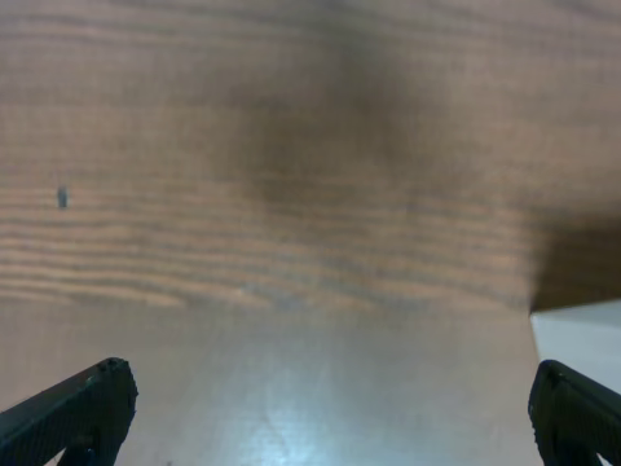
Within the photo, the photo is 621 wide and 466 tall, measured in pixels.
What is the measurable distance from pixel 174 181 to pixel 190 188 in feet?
0.04

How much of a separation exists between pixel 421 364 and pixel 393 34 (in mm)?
242

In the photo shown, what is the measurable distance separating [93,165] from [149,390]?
16.4 centimetres

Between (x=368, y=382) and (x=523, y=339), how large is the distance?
0.11 m

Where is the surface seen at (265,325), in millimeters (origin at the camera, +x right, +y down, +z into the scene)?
(-30, 63, 288)

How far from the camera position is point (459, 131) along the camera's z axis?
0.993 ft

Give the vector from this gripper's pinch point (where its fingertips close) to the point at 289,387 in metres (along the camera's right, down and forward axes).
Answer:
(-0.017, 0.070, 0.187)

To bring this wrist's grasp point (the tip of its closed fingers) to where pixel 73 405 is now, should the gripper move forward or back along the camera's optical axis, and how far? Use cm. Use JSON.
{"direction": "back", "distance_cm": 1.7}

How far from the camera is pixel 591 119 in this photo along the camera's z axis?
0.987 feet

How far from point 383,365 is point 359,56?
0.737 ft

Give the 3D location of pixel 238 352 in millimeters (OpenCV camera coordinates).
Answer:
(-48, 81, 286)

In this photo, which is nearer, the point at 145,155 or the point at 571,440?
the point at 571,440

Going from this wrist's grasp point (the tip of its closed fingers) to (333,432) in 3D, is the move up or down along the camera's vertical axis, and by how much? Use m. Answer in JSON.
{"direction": "down", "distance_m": 0.099}

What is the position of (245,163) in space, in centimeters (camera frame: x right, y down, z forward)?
(-4.7, -5.0, 30.5)

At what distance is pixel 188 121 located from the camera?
1.022 feet

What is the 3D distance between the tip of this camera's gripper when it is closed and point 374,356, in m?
0.20

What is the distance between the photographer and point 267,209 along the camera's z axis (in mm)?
300

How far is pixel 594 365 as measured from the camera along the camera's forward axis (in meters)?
0.22

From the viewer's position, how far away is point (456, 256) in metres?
0.29

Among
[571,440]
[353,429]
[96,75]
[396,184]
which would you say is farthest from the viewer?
[96,75]

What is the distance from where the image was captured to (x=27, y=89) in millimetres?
320

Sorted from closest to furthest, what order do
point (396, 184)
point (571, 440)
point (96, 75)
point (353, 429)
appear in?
point (571, 440)
point (353, 429)
point (396, 184)
point (96, 75)

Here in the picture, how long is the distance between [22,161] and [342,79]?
24.1cm

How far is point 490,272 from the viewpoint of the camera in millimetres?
287

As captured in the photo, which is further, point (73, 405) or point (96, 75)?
point (96, 75)

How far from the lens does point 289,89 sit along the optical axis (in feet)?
1.02
